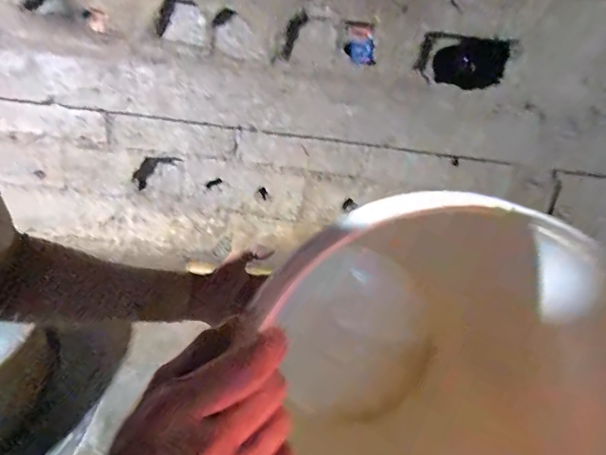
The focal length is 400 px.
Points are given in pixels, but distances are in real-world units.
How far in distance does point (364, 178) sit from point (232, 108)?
450 millimetres

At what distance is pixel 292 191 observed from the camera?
1291mm

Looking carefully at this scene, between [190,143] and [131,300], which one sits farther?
[190,143]

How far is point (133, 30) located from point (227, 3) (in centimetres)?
28.1

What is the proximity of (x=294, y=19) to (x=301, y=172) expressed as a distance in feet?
1.43

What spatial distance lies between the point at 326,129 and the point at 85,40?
747 millimetres

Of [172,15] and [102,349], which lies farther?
[172,15]

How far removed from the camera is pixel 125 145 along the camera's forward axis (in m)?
1.26

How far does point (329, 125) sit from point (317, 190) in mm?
209

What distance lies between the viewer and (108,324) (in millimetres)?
887

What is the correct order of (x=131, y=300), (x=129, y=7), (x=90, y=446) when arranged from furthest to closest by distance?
1. (x=129, y=7)
2. (x=90, y=446)
3. (x=131, y=300)

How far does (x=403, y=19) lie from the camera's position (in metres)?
1.12

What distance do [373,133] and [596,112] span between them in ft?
1.92

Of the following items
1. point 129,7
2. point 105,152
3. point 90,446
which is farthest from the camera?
point 105,152

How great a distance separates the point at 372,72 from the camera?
1.12 metres

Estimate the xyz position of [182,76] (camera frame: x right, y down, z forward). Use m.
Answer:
(-0.353, -0.443, 1.170)

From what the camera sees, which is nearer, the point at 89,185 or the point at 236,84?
the point at 236,84

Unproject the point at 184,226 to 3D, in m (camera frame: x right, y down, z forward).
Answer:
(-0.405, -0.003, 1.367)

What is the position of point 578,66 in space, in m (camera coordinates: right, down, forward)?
(0.691, -0.405, 1.002)

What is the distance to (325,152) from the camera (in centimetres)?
122.0

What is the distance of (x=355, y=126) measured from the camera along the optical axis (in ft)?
3.87

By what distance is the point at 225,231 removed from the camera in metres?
1.35

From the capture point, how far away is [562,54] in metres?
0.99
